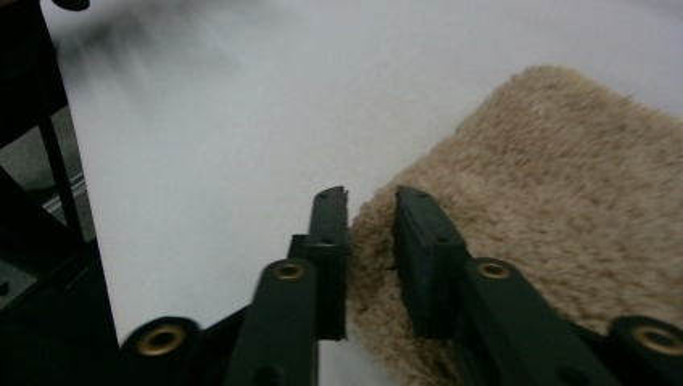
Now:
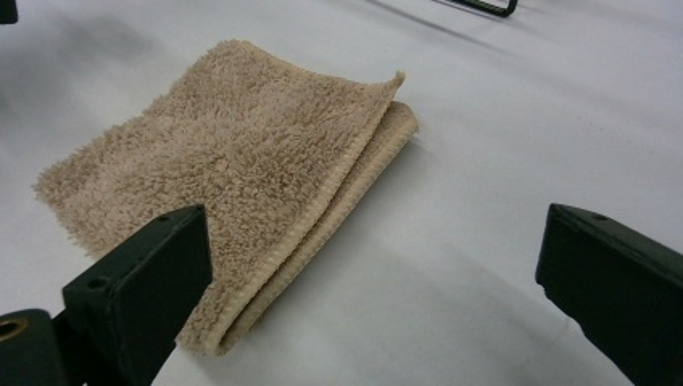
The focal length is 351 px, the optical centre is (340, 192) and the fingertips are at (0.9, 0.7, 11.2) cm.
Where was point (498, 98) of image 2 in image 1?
out of view
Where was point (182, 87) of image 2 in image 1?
[492, 132]
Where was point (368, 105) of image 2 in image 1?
out of view
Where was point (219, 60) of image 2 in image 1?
[538, 95]
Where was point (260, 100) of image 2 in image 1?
[640, 176]
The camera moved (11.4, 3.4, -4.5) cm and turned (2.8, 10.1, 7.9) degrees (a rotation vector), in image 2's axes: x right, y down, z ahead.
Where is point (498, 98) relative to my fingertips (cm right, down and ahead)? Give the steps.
In image 1: out of view, so can't triangulate
Depth ≈ 16.6 cm
Right of the camera = (x − centre x) × depth / focal length = (498 − 340) × 16.6 / 351 = 7.5 cm
Down from the camera = (y − centre y) × depth / focal length = (98 − 192) × 16.6 / 351 = -4.4 cm
Offset = (right, down, depth) − fingertips = (7.5, -4.4, 16.6) − (0.9, 0.7, 11.2) = (6.6, -5.1, 5.4) cm
If I closed now, would that point be between the fingertips? no
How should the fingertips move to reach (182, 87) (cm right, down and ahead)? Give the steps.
In image 1: (492, 132)
Lens distortion: small
With the camera's turn undone = (492, 132) rotated by (-2.8, -10.1, -7.9) degrees = (415, 137)
Shift in x = 415 − 182 = 233 px
Pixels from centre = 415 − 340 = 75 px
Depth = (focal length × move right − pixels from centre × move ahead) / shift = (351 × 11.4 − 75 × (-4.5)) / 233 = (4001.4 − (-337.5)) / 233 = 4338.9 / 233 = 18.6 cm
Right of the camera = (x − centre x) × depth / focal length = (182 − 340) × 18.6 / 351 = -8.4 cm
Down from the camera = (y − centre y) × depth / focal length = (87 − 192) × 18.6 / 351 = -5.6 cm
Offset = (right, down, depth) − fingertips = (-8.4, -5.6, 18.6) − (0.9, 0.7, 11.2) = (-9.3, -6.3, 7.4) cm
If I closed now, would that point be between the fingertips? no
